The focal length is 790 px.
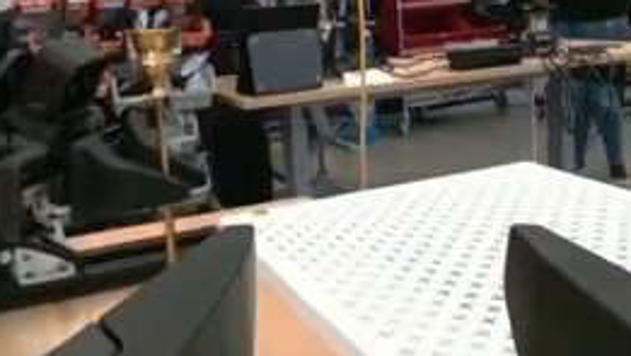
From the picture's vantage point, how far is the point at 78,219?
0.52 meters

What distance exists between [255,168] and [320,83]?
356mm

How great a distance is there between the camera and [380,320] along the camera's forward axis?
30.7 cm

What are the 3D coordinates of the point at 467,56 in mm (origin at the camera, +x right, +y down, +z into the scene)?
(541, -434, 2775)

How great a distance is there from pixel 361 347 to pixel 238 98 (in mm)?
2108

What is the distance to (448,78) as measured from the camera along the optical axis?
2615mm

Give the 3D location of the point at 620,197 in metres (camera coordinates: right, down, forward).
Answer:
(0.167, 0.010, 0.434)

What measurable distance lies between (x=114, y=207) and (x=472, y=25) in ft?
16.43

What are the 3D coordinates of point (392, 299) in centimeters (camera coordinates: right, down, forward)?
(3.2, 4.9, 32.7)

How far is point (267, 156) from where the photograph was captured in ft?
8.45

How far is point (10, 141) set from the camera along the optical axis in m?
0.55

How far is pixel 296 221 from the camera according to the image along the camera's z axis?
43.7cm

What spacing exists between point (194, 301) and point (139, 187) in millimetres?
452

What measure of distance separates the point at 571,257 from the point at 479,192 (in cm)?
37.7

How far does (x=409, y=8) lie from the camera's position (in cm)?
516.6

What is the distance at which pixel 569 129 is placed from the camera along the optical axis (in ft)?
10.70

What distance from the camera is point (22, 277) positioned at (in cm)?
71.0

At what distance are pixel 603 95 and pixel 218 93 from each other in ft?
6.30
